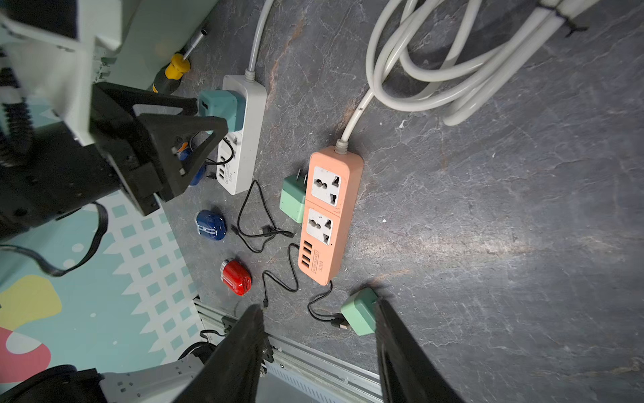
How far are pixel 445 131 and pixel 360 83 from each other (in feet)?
0.29

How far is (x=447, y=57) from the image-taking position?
0.16m

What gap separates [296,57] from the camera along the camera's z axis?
0.25m

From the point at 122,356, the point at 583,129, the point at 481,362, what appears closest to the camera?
the point at 583,129

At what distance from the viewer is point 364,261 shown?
277 millimetres

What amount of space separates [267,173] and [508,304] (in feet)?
1.00

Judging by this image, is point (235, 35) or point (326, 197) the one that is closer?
point (326, 197)

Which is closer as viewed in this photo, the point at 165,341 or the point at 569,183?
the point at 569,183

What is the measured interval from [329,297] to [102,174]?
293 mm

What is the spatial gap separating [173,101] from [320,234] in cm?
21.5

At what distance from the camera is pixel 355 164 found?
22.8 centimetres

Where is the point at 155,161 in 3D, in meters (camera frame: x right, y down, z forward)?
(-0.139, -0.027, 0.193)

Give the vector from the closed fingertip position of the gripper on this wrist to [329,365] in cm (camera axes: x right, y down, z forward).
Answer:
(2.2, 22.5, 29.6)

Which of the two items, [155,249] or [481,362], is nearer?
[481,362]

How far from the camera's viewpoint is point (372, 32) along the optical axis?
18.5cm

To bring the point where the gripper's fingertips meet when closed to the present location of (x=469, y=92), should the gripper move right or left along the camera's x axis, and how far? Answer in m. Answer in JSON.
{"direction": "right", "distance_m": 0.096}

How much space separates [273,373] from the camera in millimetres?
549

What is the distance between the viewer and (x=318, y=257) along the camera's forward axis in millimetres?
278

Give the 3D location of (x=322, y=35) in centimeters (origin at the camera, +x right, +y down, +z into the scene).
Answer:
(0.6, -14.9, 22.5)

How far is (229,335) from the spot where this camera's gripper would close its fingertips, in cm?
3.6

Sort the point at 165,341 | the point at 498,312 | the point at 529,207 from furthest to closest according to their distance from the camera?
the point at 165,341, the point at 498,312, the point at 529,207

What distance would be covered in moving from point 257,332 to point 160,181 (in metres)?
0.17

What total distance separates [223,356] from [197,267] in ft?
2.23

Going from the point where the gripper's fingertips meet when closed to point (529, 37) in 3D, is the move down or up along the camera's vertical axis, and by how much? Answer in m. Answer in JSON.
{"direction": "up", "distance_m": 0.126}

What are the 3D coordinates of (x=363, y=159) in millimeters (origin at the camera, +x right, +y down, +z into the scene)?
(49, -36, 238)

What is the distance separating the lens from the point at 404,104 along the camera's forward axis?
0.566ft

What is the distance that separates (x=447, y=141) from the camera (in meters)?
0.19
